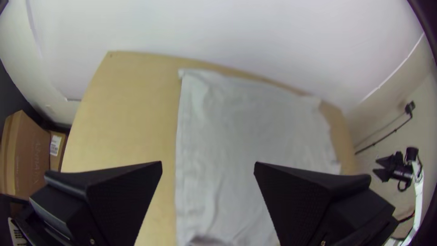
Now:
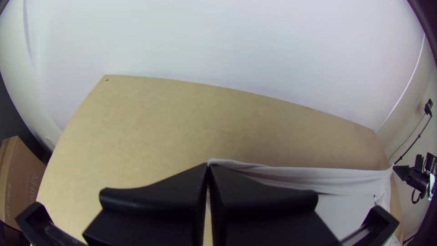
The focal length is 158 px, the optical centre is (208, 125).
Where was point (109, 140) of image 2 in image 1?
[119, 98]
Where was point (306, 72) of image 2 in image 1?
[264, 52]
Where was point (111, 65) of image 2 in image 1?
[114, 45]
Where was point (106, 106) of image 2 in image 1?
[113, 76]
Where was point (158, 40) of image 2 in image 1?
[150, 28]
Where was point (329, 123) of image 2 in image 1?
[284, 94]
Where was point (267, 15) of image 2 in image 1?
[231, 12]
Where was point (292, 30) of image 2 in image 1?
[252, 22]
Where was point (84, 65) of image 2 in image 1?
[91, 45]
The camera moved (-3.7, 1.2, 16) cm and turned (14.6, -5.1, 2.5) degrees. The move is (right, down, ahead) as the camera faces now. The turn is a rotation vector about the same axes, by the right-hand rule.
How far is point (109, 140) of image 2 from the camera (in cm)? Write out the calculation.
Match in image 1: (119, 98)
Lens distortion: too large to triangulate
Estimated depth ~ 22.7 cm
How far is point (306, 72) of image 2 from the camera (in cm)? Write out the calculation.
Match in image 1: (264, 52)
Lens distortion: too large to triangulate
Estimated depth ~ 35.2 cm
